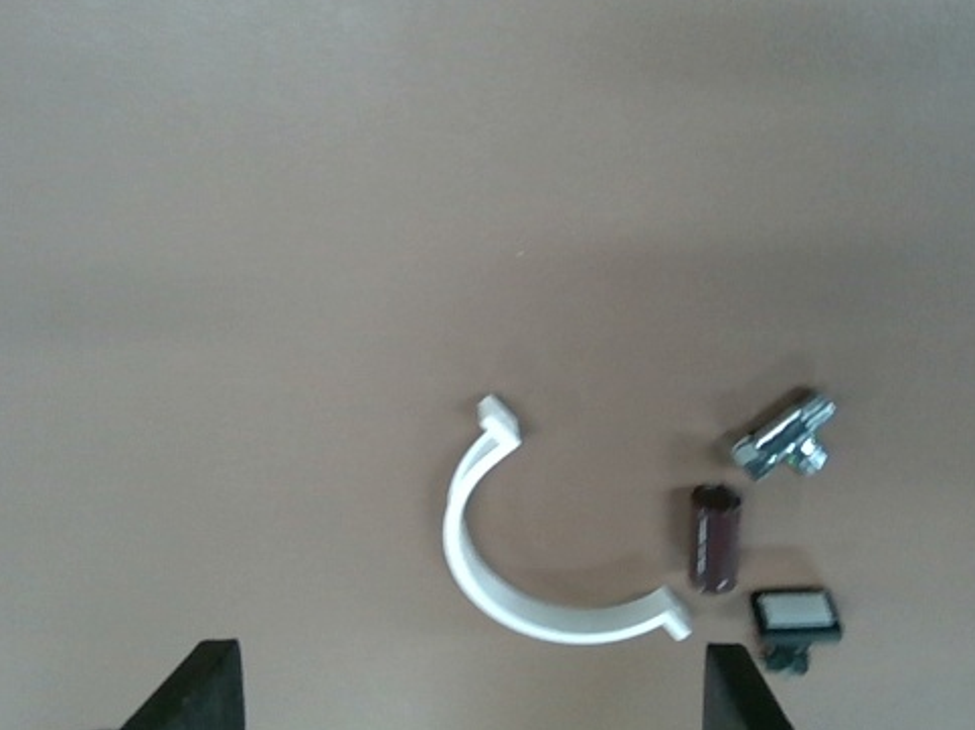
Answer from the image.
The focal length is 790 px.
Suppose something hits the white clip on the side next to the metal fitting. Does the white clip move right or left in the image? Answer: left
Which side of the image centre is crowded by the brown cylinder at (717,536), left or right? Answer: right
If I tell a helper to swap the white clip with the brown cylinder at (717,536), in which direction would they carry the white clip across the image, left or right? Answer: right
After mirroring the image left-to-right, on which side of the gripper, left or right, would the metal fitting sit? Answer: left
Which is safer from a crop that removes the top part of the photo, the white clip or the metal fitting? Answer: the white clip
